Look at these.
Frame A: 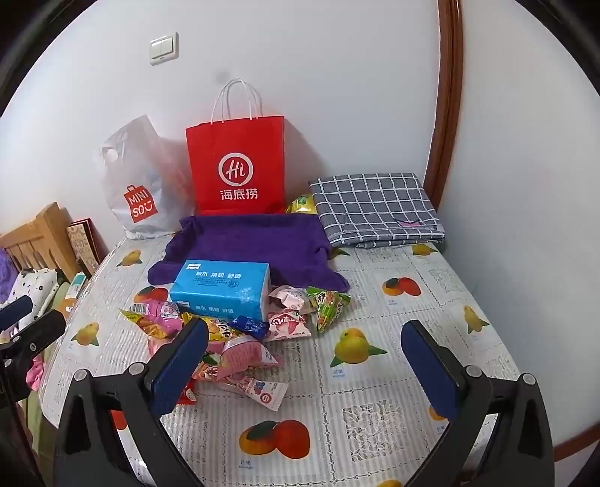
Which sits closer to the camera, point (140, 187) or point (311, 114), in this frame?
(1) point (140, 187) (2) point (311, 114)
(1) point (140, 187)
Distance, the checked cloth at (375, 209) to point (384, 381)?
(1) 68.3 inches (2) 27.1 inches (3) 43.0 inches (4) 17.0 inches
(4) 17.0 inches
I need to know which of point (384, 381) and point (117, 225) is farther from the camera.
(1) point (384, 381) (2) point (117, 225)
(2) point (117, 225)
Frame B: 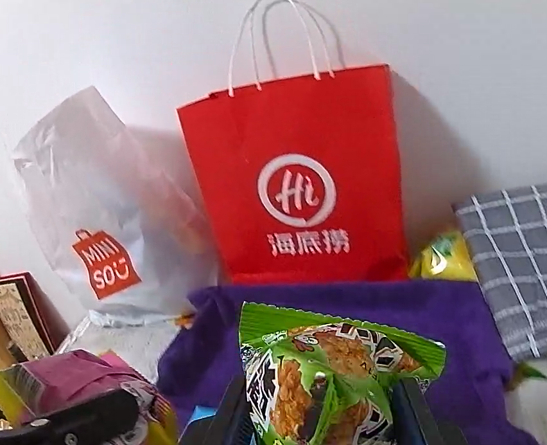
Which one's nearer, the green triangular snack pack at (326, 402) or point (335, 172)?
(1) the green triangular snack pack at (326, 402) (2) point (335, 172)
(1) the green triangular snack pack at (326, 402)
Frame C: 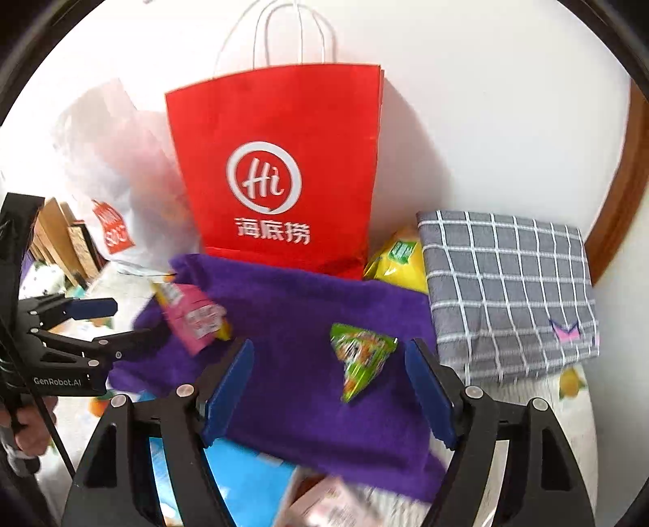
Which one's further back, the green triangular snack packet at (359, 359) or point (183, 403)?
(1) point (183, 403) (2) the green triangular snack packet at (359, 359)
(2) the green triangular snack packet at (359, 359)
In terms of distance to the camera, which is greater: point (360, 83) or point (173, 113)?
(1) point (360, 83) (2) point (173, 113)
(2) point (173, 113)
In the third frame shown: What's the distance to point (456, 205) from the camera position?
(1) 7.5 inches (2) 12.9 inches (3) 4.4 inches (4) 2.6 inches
(2) 12.9 inches
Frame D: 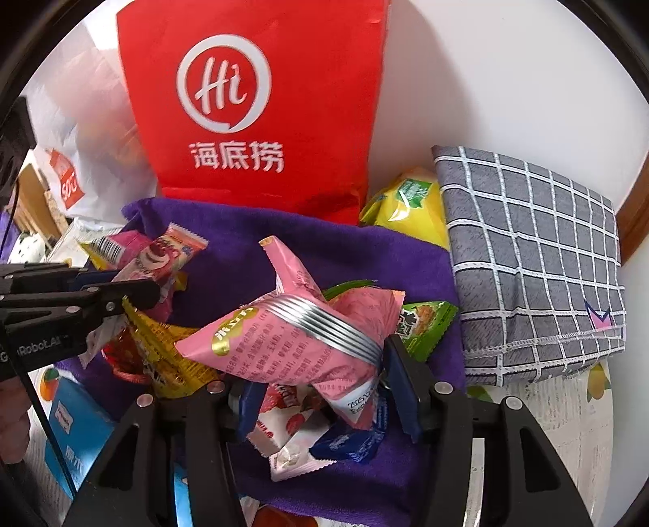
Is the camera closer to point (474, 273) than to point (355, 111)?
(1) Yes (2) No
(2) No
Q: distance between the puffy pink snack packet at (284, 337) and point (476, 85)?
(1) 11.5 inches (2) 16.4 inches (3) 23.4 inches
(1) 11.5 inches
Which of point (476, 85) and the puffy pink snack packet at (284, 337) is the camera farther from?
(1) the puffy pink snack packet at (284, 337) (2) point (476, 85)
(2) point (476, 85)
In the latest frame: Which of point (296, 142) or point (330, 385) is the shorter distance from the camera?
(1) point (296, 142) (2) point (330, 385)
(2) point (330, 385)
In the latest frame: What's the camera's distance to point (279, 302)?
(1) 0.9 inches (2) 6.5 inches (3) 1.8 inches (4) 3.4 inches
(4) 3.4 inches
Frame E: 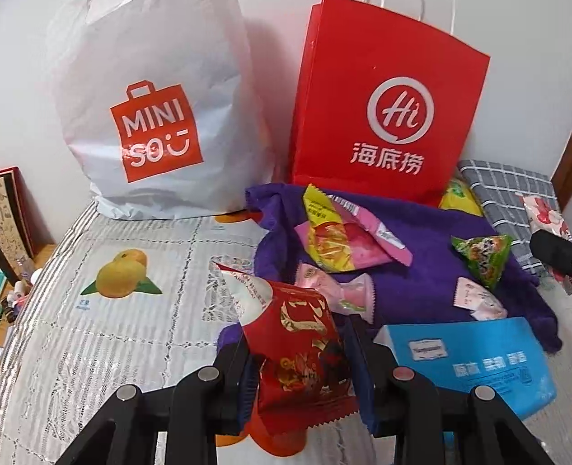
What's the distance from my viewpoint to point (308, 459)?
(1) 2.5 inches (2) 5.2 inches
(2) 5.2 inches
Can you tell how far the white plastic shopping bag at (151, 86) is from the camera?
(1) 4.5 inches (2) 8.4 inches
(2) 8.4 inches
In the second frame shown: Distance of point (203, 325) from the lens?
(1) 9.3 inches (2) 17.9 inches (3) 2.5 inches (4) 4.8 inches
(2) 17.9 inches
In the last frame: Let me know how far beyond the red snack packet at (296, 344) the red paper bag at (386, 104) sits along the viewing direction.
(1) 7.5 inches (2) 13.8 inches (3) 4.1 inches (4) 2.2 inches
(1) 7.5 inches
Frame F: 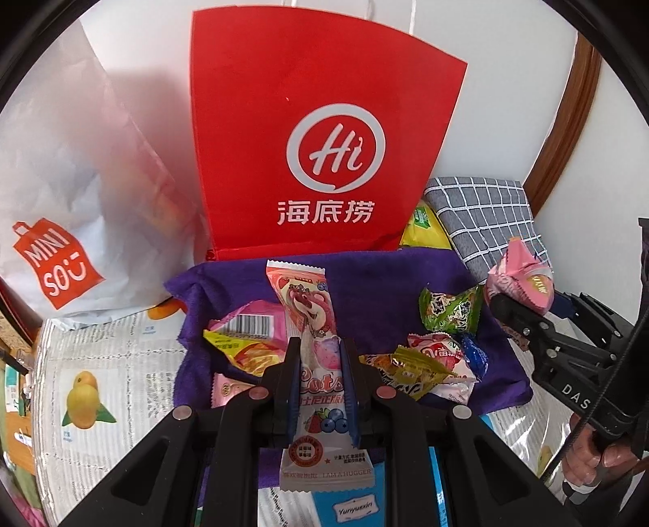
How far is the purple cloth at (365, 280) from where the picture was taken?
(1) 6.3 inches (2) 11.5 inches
(2) 11.5 inches
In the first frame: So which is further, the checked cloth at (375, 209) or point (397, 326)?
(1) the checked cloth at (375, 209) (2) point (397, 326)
(1) the checked cloth at (375, 209)
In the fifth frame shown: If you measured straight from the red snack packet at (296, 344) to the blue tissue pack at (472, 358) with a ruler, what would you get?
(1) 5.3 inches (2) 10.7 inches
(1) 5.3 inches
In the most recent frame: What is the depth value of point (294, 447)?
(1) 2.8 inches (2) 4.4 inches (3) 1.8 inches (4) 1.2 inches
(1) 2.8 inches
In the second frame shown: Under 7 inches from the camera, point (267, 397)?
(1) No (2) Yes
(2) Yes
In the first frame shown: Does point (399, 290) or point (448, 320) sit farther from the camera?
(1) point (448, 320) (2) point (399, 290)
(2) point (399, 290)
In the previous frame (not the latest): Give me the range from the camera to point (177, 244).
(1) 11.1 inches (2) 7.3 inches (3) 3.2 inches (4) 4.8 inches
(1) 11.1 inches
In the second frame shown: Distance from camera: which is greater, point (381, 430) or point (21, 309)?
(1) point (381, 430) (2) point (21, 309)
(2) point (21, 309)
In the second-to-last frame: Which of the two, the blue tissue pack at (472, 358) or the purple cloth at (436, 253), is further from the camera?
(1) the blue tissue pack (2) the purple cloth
(2) the purple cloth
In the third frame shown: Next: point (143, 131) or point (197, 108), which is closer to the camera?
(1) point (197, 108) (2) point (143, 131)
(1) point (197, 108)
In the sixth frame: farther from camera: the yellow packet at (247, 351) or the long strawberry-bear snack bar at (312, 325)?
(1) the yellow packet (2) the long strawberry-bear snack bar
(1) the yellow packet
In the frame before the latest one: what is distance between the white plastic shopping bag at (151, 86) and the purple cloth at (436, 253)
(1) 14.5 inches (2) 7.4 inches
(1) 14.5 inches
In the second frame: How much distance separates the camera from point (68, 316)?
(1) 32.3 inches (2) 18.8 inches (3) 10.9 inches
(1) 32.3 inches
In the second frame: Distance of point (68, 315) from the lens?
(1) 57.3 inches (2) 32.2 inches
(2) 32.2 inches
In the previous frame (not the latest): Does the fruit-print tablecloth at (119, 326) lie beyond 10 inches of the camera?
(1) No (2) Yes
(1) No
